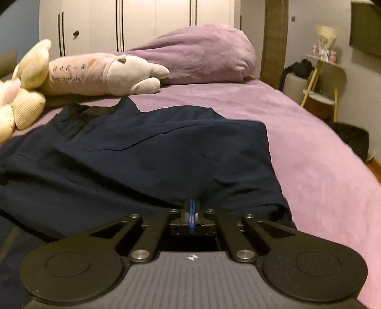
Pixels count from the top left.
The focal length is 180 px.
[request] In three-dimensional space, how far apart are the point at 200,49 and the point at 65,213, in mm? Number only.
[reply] 620
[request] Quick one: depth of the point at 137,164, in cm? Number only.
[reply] 18.4
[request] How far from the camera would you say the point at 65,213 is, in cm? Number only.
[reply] 12.7
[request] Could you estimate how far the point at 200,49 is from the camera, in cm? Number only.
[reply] 53.8
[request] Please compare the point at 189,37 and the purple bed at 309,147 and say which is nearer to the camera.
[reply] purple bed at 309,147
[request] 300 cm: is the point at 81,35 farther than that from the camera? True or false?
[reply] False
